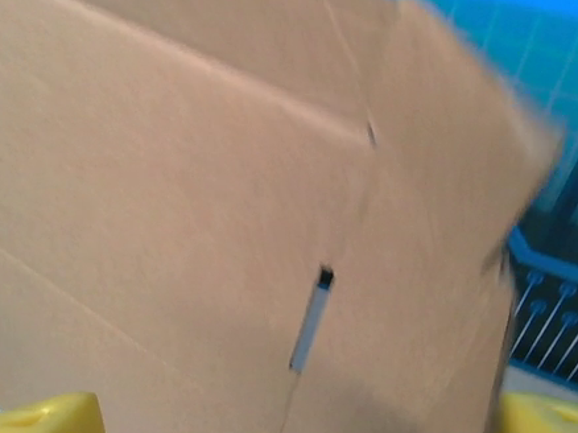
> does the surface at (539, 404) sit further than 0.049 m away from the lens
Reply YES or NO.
YES.
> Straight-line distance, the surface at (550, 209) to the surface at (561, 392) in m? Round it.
Approximately 0.24 m.
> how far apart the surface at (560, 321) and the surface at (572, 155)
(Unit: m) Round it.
Approximately 0.21 m.
